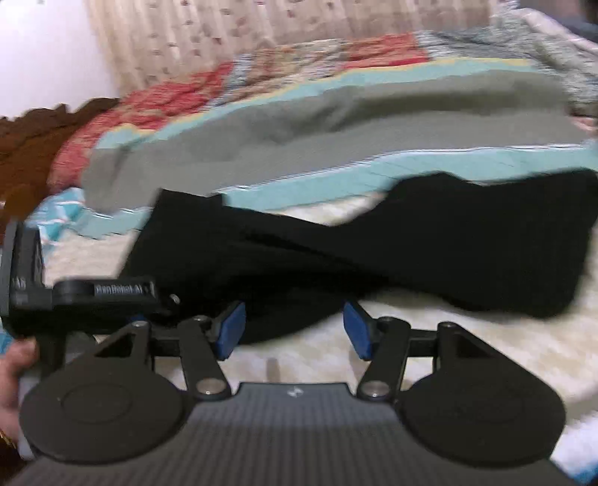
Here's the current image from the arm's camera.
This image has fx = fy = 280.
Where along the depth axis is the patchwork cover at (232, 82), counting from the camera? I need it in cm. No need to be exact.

84 centimeters

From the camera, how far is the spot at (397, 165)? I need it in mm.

358 millimeters

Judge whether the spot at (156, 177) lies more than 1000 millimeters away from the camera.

nope

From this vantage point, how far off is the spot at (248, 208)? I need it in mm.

417 millimeters

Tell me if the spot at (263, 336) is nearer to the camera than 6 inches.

nope

